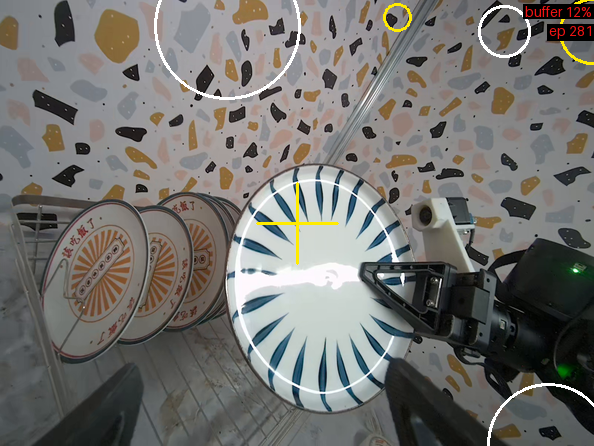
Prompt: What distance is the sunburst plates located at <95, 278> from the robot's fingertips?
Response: 11.6 inches

